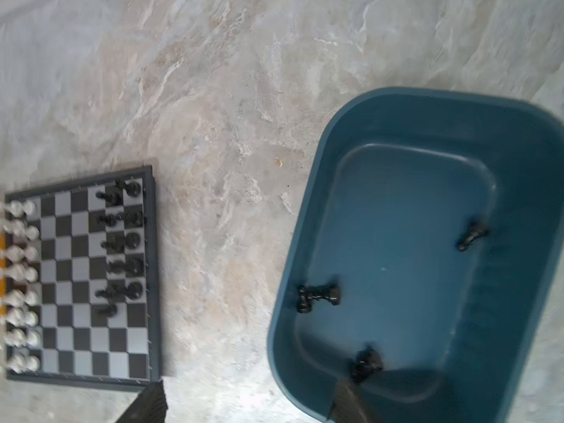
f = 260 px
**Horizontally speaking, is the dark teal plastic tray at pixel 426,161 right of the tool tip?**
yes

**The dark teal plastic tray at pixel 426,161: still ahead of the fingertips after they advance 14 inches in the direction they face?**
no

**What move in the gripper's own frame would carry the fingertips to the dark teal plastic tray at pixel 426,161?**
Measured from the fingertips in the gripper's frame, the dark teal plastic tray at pixel 426,161 lies 17.1 centimeters to the right, 4.4 centimeters up and 19.0 centimeters forward.

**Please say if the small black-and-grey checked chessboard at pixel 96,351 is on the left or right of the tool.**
For alignment with the small black-and-grey checked chessboard at pixel 96,351, the direction of travel is left.

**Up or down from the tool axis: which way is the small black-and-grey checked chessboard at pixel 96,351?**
In the tool frame, the vertical direction toward the small black-and-grey checked chessboard at pixel 96,351 is down.

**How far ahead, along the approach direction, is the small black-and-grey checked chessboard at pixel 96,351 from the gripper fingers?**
Counting only the direction the gripper points, the small black-and-grey checked chessboard at pixel 96,351 is ahead of the jaw tips by 17.6 centimeters.

